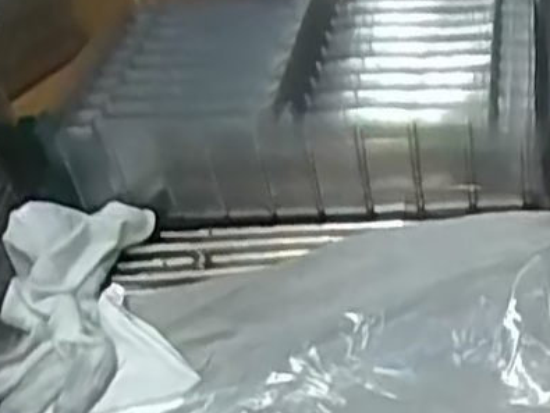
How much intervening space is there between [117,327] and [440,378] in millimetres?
168

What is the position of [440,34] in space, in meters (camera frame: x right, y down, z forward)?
(0.099, -0.103, 0.558)

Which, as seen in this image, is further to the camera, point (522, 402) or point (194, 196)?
point (194, 196)

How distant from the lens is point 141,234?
540mm

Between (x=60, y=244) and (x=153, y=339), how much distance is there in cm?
8.0

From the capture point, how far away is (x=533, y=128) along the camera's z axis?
490 millimetres

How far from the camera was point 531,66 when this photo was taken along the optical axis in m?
0.53

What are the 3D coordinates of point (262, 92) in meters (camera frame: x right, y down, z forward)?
(-0.007, -0.065, 0.538)

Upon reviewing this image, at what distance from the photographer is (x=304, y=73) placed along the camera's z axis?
0.55 m

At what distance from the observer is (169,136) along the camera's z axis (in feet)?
1.74

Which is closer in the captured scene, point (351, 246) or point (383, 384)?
point (383, 384)

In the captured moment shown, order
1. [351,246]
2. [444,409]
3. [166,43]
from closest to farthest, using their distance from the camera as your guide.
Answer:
[444,409] < [351,246] < [166,43]

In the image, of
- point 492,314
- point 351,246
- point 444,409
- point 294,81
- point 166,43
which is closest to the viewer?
point 444,409

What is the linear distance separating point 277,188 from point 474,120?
117 millimetres

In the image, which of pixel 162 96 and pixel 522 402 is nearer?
pixel 522 402

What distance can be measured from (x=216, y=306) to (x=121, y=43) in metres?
0.22

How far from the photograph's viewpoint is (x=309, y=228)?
0.53 m

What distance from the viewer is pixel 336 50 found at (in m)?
0.56

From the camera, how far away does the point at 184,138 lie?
1.742ft

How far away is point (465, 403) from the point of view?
40.1 centimetres

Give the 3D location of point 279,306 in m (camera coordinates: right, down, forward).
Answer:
(0.002, 0.051, 0.477)

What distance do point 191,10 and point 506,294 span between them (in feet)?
1.03

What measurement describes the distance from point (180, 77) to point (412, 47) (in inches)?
5.44
